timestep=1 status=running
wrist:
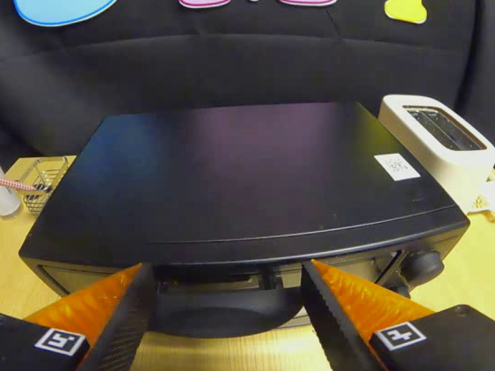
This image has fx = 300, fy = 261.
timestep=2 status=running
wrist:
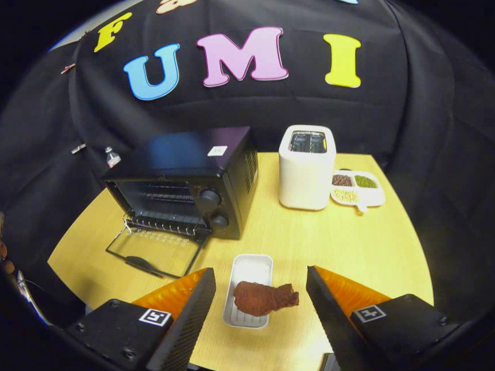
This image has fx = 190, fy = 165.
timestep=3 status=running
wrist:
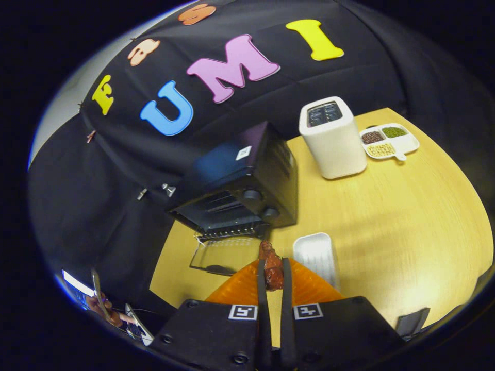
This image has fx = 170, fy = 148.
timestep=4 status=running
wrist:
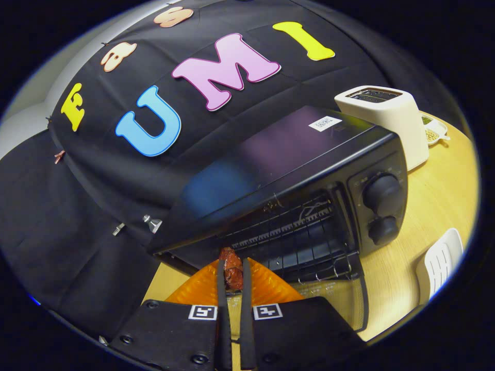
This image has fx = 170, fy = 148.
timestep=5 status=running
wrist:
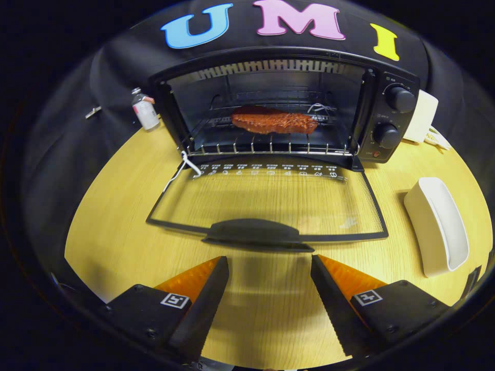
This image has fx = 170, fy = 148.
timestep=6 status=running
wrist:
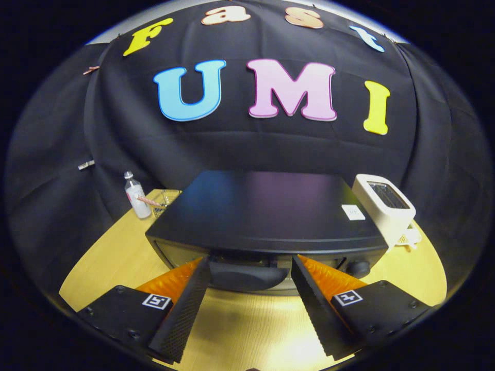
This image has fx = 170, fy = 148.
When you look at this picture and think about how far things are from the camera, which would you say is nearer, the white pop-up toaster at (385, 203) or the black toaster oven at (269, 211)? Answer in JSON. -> {"result": "black toaster oven"}
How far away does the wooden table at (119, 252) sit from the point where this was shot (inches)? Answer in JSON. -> {"result_in": 13.9}
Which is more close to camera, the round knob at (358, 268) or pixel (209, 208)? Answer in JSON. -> {"result": "round knob at (358, 268)"}
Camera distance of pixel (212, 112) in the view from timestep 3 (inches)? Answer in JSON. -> {"result_in": 29.0}
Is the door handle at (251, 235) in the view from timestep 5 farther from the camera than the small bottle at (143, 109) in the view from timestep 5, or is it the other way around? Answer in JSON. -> {"result": "small bottle"}
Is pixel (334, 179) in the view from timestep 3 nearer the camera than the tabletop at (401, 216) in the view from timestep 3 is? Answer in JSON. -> {"result": false}
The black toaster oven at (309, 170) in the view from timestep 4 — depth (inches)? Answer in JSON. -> {"result_in": 4.6}
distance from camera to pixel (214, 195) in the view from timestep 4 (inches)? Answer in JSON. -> {"result_in": 7.6}
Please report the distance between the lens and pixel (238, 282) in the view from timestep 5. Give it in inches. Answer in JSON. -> {"result_in": 6.0}
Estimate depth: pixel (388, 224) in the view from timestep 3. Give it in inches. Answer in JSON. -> {"result_in": 8.3}
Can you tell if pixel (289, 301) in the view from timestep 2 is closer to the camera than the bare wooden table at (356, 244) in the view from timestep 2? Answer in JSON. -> {"result": true}
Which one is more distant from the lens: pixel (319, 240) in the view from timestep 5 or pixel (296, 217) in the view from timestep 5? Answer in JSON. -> {"result": "pixel (296, 217) in the view from timestep 5"}
